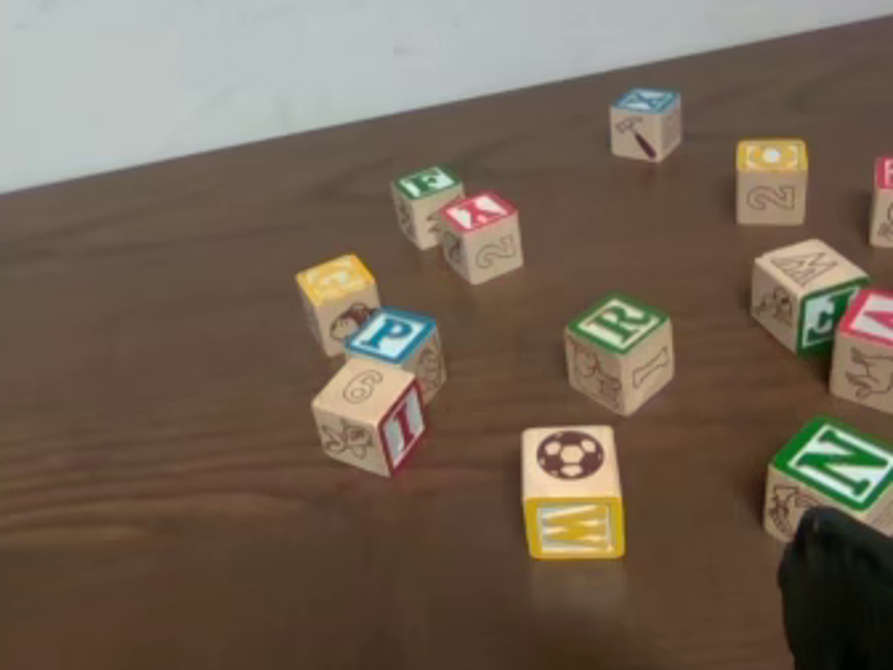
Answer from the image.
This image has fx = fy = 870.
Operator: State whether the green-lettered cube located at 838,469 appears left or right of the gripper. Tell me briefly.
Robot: Right, judging by the image.
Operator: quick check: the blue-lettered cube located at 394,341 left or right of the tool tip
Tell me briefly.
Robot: Right!
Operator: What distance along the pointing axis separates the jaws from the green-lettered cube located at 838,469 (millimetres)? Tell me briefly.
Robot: 129 millimeters more.
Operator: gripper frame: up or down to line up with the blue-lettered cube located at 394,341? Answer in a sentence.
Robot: Move down.
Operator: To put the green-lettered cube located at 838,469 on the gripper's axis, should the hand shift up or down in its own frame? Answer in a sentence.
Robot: Shift down.
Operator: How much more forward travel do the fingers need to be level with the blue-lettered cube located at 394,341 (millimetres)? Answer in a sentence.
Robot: The blue-lettered cube located at 394,341 is 224 millimeters ahead.
